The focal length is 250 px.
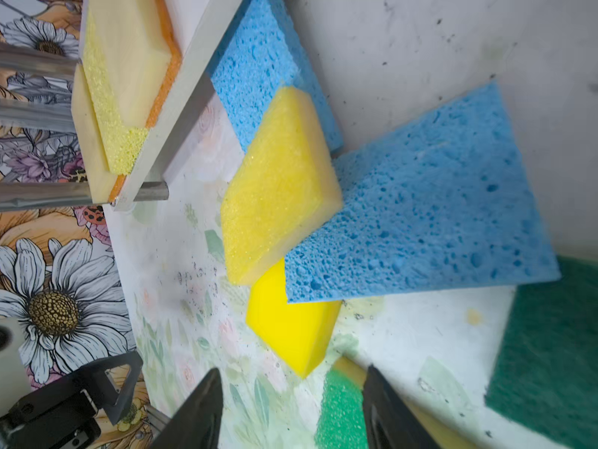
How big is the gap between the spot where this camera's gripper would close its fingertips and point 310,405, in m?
0.157

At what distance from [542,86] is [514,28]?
2.6 centimetres

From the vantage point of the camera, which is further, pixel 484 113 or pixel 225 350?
pixel 225 350

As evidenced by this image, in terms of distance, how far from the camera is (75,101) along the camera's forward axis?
27.7cm

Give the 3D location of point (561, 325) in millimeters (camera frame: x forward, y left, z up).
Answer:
(96, -100, -36)

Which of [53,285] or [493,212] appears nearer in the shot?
[493,212]

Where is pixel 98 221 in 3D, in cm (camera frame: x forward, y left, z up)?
(65.1, 53.1, 0.7)

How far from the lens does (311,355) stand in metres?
0.173

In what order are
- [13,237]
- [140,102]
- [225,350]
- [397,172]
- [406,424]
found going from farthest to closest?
1. [13,237]
2. [225,350]
3. [140,102]
4. [397,172]
5. [406,424]

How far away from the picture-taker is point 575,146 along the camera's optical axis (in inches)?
4.03

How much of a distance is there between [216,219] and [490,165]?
244 millimetres

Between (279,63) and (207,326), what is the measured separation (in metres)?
0.298

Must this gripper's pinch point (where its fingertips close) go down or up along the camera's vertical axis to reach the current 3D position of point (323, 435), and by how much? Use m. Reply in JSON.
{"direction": "down", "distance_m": 0.094}

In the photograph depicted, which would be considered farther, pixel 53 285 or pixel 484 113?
pixel 53 285

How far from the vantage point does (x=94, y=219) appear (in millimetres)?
646

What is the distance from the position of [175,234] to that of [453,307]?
0.340 m

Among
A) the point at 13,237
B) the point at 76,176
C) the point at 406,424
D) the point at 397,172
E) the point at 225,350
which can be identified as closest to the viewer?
the point at 406,424

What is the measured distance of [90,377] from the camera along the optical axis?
24.5 cm

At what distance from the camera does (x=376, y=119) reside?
0.148 metres

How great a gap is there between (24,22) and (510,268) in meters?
0.756

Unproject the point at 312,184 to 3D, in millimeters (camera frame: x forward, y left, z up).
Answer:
(114, -6, 17)

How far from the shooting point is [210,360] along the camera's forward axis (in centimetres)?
33.6

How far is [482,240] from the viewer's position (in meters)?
0.101

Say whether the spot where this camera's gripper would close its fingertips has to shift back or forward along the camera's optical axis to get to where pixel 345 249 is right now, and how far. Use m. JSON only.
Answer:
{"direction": "forward", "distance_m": 0.043}

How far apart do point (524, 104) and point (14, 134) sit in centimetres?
91.5

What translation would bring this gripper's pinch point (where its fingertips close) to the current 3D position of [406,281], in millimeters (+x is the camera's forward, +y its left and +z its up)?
(23, -51, 30)

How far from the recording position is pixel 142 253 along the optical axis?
462mm
